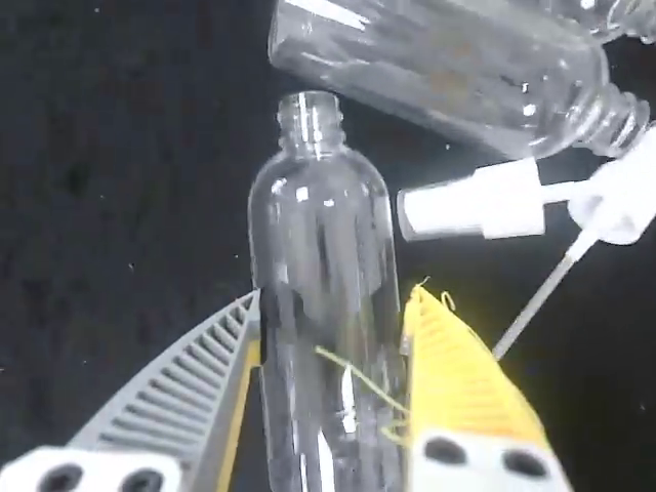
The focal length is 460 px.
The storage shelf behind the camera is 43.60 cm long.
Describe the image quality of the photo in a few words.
Slightly soft, with bright glare

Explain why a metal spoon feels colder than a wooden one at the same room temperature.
Metal conducts heat away from your hand faster than wood does.

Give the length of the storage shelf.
43.60 cm

Quick one: depth of the uncapped bottle near [323, 257]?
4.7 inches.

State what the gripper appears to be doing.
Grasping a clear bottle

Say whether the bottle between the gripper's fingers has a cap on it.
No, its neck is open

